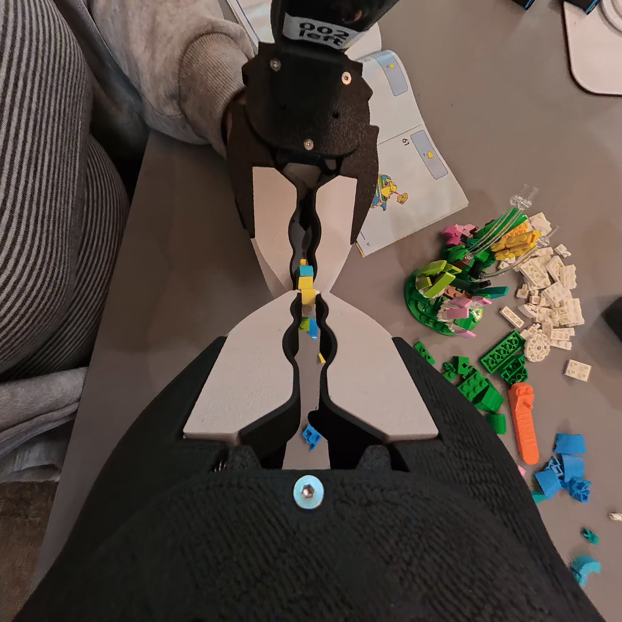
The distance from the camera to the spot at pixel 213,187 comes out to 25.4 cm.
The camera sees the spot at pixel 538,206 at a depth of 27.6 cm.
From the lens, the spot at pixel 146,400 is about 22.9 cm away.
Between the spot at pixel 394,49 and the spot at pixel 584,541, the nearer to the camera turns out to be the spot at pixel 584,541.
